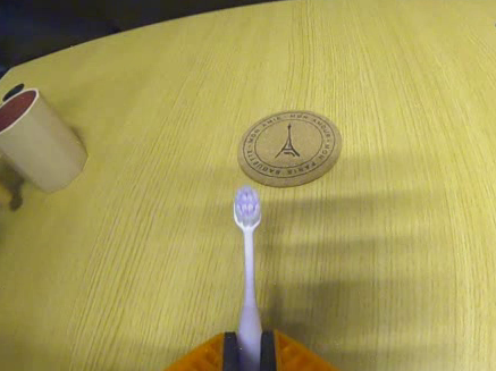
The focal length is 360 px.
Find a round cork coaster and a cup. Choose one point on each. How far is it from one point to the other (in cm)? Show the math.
Round cork coaster: at (291, 144), depth ≈ 32.4 cm
Cup: at (28, 135), depth ≈ 31.8 cm
Offset across the image ≈ 25.5 cm
Depth offset = 32.4 - 31.8 = 0.6 cm
Total distance = √(offset across the image² + depth offset²) = √(25.5² + 0.6²) = 25.5 cm
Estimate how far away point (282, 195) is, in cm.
29.2
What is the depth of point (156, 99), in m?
0.43
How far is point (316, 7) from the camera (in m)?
0.49
